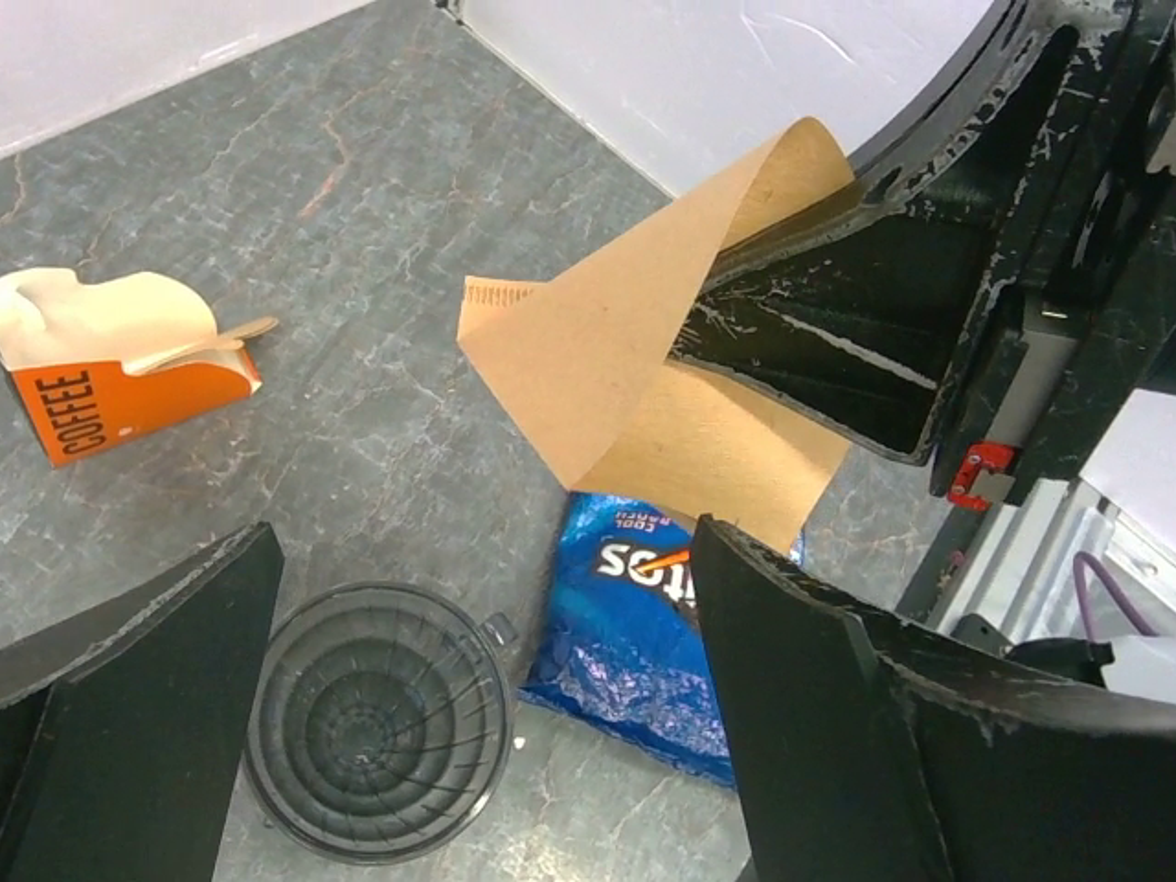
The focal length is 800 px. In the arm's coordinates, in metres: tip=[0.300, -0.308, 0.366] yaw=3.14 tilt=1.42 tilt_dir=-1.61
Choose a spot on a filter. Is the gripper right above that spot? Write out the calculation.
Filter: at (375, 754)
Going straight down, the gripper lands at: (367, 756)
Gap right in the image ≈ 0.004 m
Gap up in the image ≈ 0.002 m
Image right, in the arm's axes = (cos(yaw), sin(yaw)) = (cos(3.14), sin(3.14)) = (-1.000, 0.002)
Image up, in the arm's axes = (-sin(yaw), cos(yaw)) = (-0.002, -1.000)
Move = gap right × image right + gap up × image up = 0.004 × (-1.000, 0.002) + 0.002 × (-0.002, -1.000) = (-0.004, -0.002) m
New position = tip + move = (0.300, -0.308) + (-0.004, -0.002) = (0.296, -0.310) m
Length of the move = √((-0.004)² + (-0.002)²) = 0.004 m
Lined up (within 0.02 m)? 0.004 < 0.02, so yes
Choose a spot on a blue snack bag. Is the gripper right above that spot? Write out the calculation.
Blue snack bag: at (620, 671)
Going straight down, the gripper lands at: (367, 756)
Gap right in the image ≈ 0.150 m
Gap up in the image ≈ 0.062 m
Image right, in the arm's axes = (cos(yaw), sin(yaw)) = (cos(3.14), sin(3.14)) = (-1.000, 0.002)
Image up, in the arm's axes = (-sin(yaw), cos(yaw)) = (-0.002, -1.000)
Move = gap right × image right + gap up × image up = 0.150 × (-1.000, 0.002) + 0.062 × (-0.002, -1.000) = (-0.150, -0.062) m
New position = tip + move = (0.300, -0.308) + (-0.150, -0.062) = (0.150, -0.370) m
Length of the move = √((-0.150)² + (-0.062)²) = 0.162 m
Lined up (within 0.02 m)? 0.162 ≥ 0.02, so no
